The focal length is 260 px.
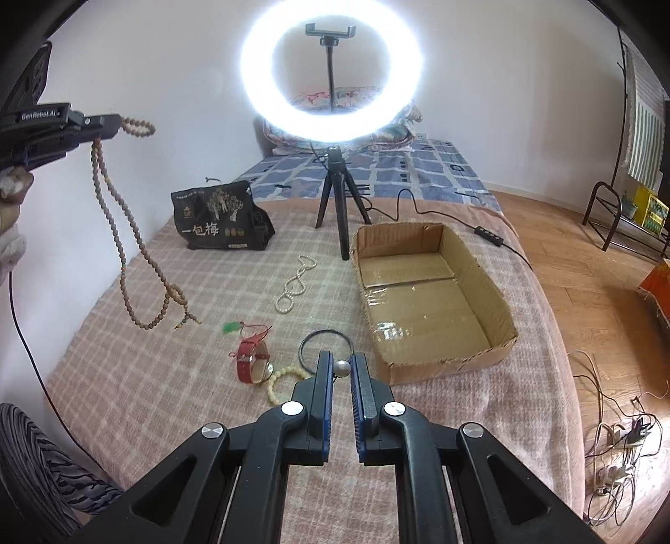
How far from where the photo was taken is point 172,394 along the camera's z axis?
0.287 meters

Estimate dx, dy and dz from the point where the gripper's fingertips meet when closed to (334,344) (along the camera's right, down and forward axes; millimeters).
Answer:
(-4, 34, 204)

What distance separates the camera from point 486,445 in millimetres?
51

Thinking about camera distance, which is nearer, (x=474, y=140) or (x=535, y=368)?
(x=535, y=368)

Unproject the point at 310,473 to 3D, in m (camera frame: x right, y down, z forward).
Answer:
(-0.027, 0.189, 0.217)

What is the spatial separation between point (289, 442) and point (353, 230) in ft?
1.668

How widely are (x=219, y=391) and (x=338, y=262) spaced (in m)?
0.293

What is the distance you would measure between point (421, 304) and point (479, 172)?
1584 millimetres

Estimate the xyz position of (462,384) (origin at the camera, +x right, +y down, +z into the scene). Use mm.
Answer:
(151, 113, 270)

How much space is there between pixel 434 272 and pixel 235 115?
1070 mm

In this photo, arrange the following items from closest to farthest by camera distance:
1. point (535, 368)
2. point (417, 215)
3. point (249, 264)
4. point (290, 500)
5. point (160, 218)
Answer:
point (290, 500) < point (535, 368) < point (249, 264) < point (417, 215) < point (160, 218)

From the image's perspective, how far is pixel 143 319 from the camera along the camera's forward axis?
0.392 metres

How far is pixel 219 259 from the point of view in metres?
0.502

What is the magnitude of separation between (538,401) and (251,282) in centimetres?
48.4

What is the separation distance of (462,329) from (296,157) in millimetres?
1112

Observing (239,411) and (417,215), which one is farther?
(417,215)

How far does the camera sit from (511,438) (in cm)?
20.7

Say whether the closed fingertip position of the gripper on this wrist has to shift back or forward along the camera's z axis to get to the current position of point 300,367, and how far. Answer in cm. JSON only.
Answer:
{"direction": "forward", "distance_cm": 18.4}

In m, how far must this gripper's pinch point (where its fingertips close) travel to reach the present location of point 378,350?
0.129

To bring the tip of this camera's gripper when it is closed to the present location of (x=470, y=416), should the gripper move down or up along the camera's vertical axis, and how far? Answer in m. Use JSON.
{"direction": "down", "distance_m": 0.106}

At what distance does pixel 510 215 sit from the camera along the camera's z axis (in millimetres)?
1202

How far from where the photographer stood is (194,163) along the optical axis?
0.737 meters

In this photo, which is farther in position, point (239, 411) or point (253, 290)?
point (253, 290)

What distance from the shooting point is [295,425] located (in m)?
0.067

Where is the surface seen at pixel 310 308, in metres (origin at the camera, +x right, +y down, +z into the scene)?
(-0.039, 0.026, 0.384)

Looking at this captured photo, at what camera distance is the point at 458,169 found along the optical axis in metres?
0.889

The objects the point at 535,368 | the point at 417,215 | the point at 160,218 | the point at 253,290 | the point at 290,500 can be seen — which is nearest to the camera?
the point at 290,500
